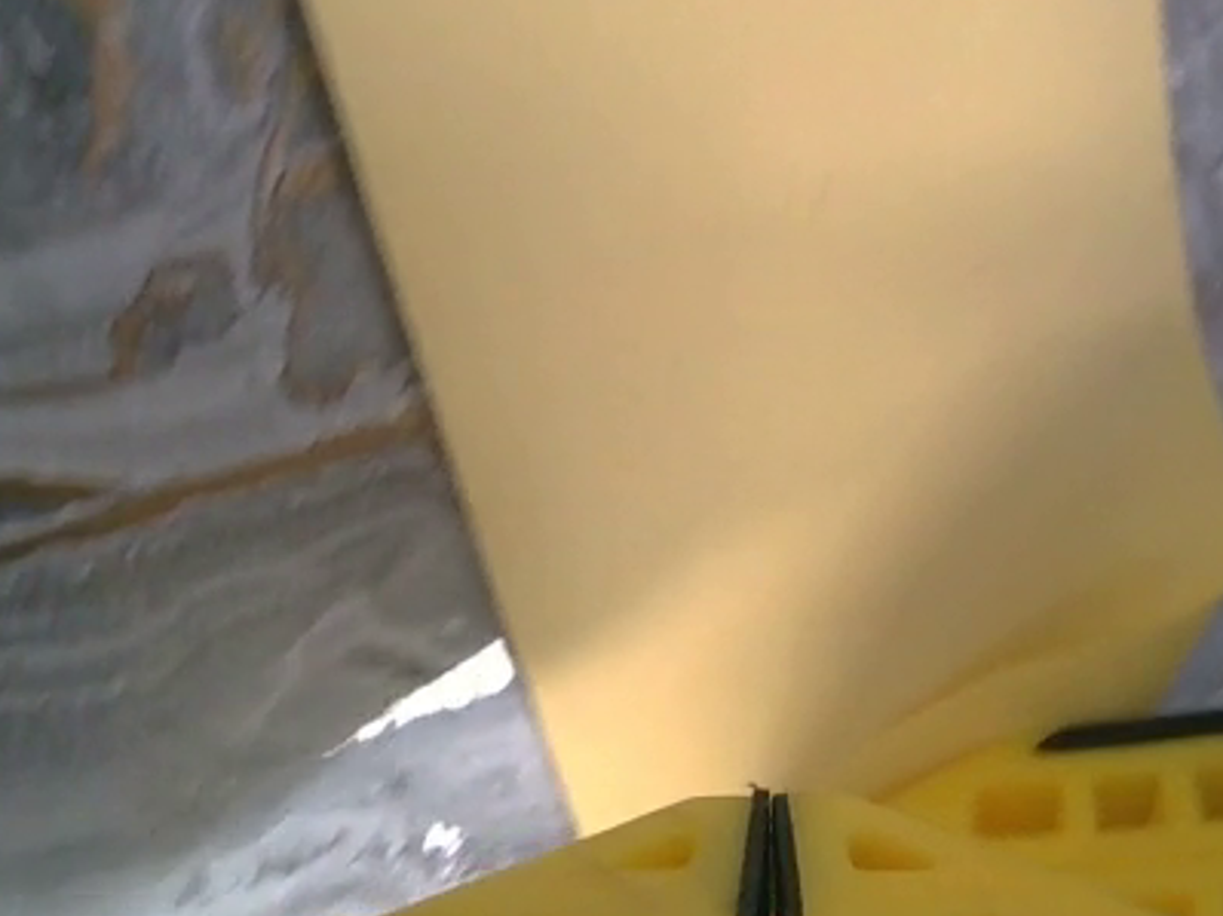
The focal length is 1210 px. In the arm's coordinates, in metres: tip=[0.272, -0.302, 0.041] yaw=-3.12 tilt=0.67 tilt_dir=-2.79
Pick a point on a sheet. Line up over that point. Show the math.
Sheet: pixel (770, 283)
Spot straight below the gripper: (594, 715)
Gap right in the image ≈ 0.020 m
Gap up in the image ≈ 0.041 m
Image right, in the arm's axes = (cos(yaw), sin(yaw)) = (cos(-3.12), sin(-3.12)) = (-1.000, -0.022)
Image up, in the arm's axes = (-sin(yaw), cos(yaw)) = (0.022, -1.000)
Move = gap right × image right + gap up × image up = 0.020 × (-1.000, -0.022) + 0.041 × (0.022, -1.000) = (-0.019, -0.041) m
New position = tip + move = (0.272, -0.302) + (-0.019, -0.041) = (0.253, -0.343) m
Length of the move = √((-0.019)² + (-0.041)²) = 0.045 m
Already lined up (within 0.02 m)? 0.045 ≥ 0.02, so no
